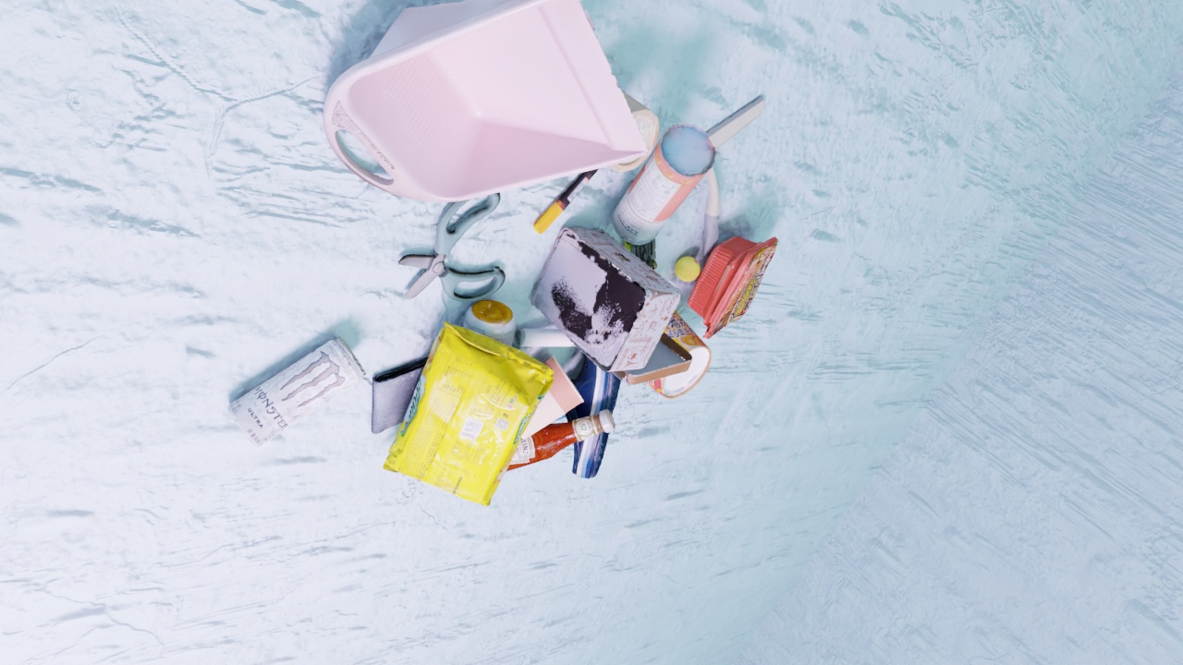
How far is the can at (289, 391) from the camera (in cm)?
96.7
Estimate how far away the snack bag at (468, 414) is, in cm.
109.4
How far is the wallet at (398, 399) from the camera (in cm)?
112.7
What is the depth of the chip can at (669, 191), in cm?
107.2
